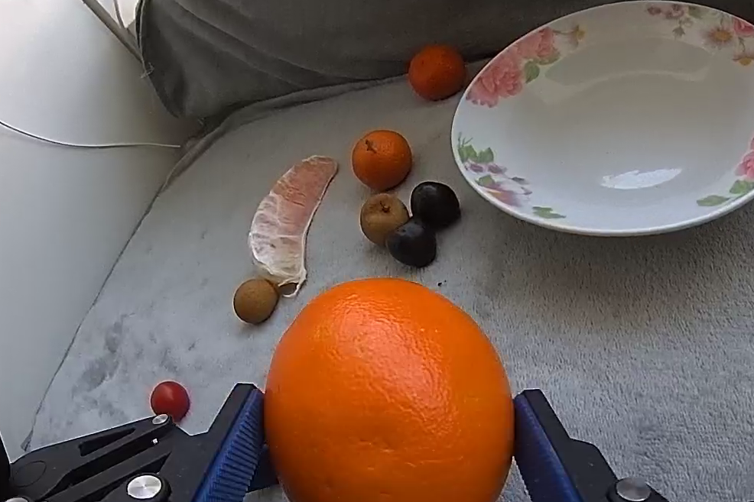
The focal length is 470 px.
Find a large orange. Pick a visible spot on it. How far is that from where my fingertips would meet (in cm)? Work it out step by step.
Where the fingertips would meet: at (386, 405), depth ≈ 12.9 cm
Large orange: at (390, 425), depth ≈ 9.0 cm
Ahead = object depth − fingertip depth = 9.0 − 12.9 = -3.9 cm
Right of the fingertips ≈ 0.0 cm
Down from the fingertips ≈ -0.7 cm
Total distance = √(ahead² + right² + down²) = √((-3.9)² + 0.0² + (-0.7)²) = 4.0 cm
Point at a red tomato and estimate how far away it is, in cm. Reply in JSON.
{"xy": [170, 397], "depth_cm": 25.4}
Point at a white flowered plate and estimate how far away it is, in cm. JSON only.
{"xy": [624, 118], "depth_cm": 20.9}
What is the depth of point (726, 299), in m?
0.14
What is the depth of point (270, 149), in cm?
42.3
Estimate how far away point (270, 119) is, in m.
0.47
